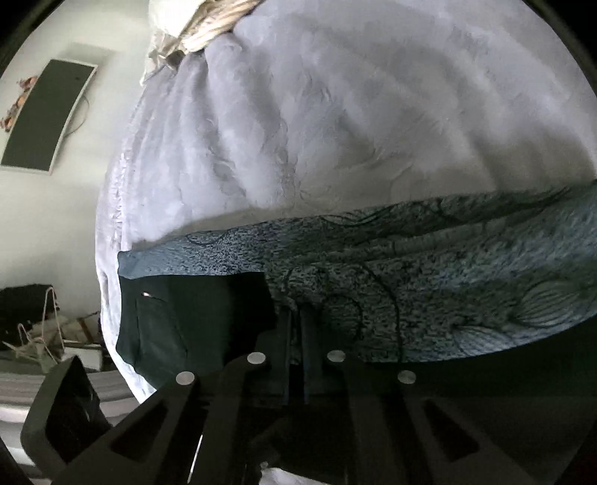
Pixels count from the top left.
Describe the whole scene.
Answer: A wrist or hand-held camera looks over a bed-like surface with a wrinkled white cover, where a patterned grey cloth and some black fabric are laid out. Dark gripper fingers reach in from the bottom edge. A dark rectangular panel, perhaps a screen, is on the pale wall at the upper left, and some clutter sits at the lower left.
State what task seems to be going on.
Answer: Handling or folding fabric on a bed
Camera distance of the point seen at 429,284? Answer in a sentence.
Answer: The point seen at 429,284 sits about 3.7 inches away.
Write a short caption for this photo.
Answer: A dark gripper reaches toward patterned grey and black fabric on a white bedspread.
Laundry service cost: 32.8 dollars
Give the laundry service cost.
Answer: The laundry service cost is 32.8 dollars.
